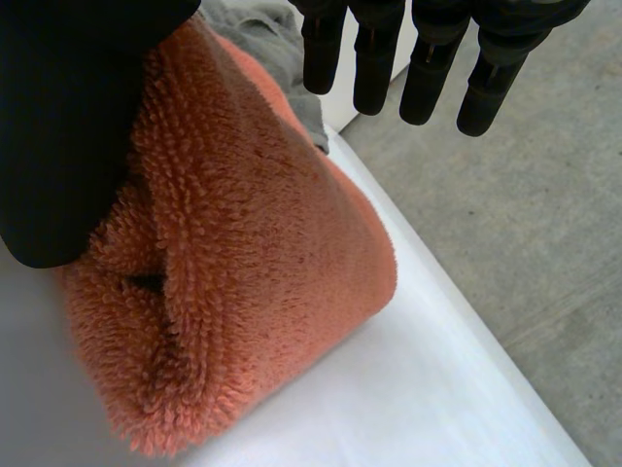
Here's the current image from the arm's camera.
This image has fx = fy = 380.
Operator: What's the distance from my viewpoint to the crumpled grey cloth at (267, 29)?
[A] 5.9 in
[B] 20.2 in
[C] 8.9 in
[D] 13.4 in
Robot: B
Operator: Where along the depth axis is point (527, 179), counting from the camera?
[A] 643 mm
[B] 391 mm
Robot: A
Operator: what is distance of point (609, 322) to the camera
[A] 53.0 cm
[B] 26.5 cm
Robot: A
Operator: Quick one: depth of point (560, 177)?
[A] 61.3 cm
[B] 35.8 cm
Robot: A
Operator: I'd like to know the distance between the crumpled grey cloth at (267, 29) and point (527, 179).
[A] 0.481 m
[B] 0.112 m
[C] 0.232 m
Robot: A
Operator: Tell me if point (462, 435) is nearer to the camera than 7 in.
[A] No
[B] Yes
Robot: A
